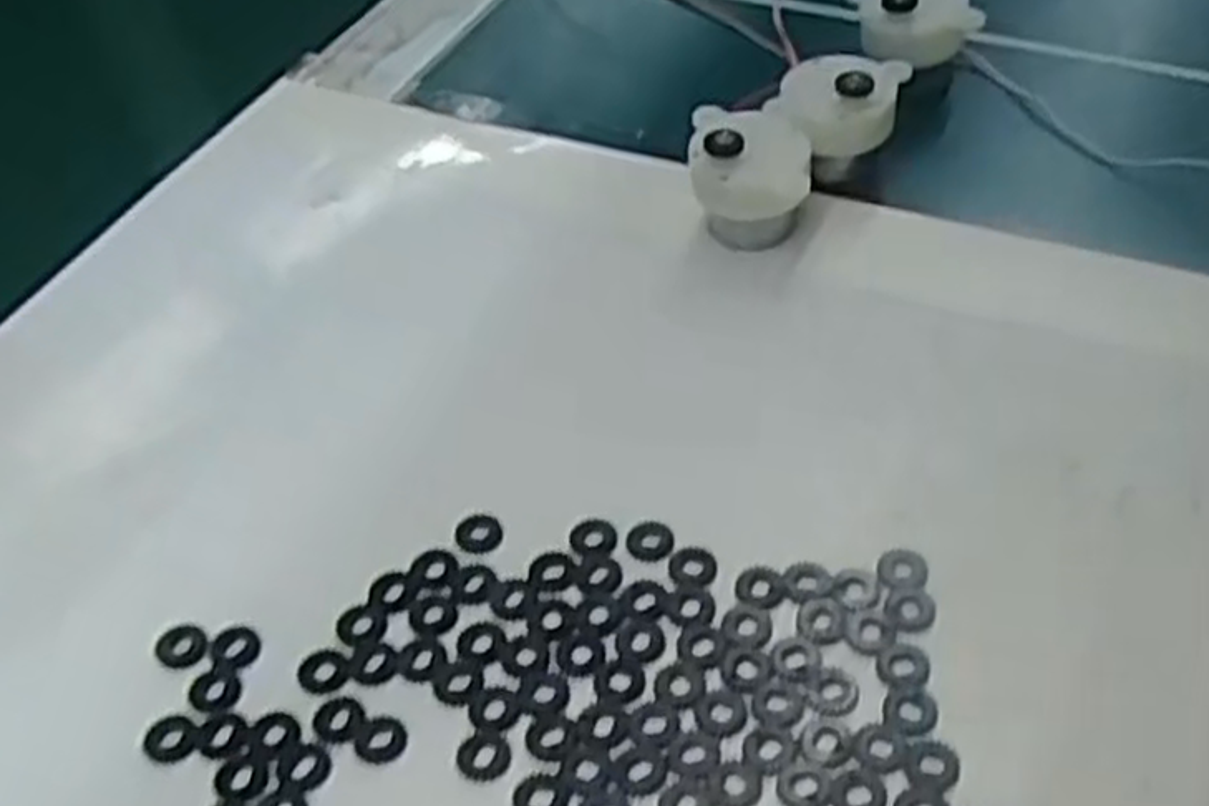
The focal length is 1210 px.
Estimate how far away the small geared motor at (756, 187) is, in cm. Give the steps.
Edge pixels: (748, 110), (748, 250)
Real size ≈ 3.8 cm
Size in the image = 250 - 110 = 140 px
Distance from the camera = focal length * real size / size in the image = 1210 * 3.8 / 140 = 32.8 cm
